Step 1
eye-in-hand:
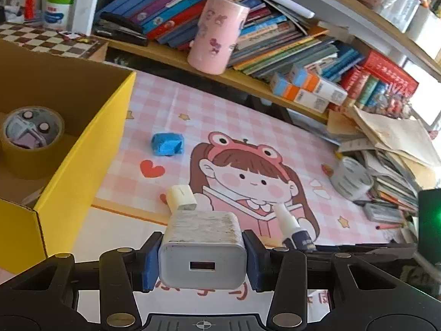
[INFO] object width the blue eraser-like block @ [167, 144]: 0.032 meters
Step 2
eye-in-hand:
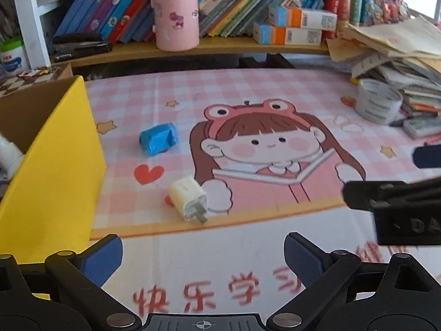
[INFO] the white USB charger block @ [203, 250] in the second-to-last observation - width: 0.037 meters
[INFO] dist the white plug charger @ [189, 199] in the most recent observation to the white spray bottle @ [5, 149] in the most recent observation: 0.173 meters
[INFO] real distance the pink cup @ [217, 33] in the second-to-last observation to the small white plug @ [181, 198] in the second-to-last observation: 0.365 meters
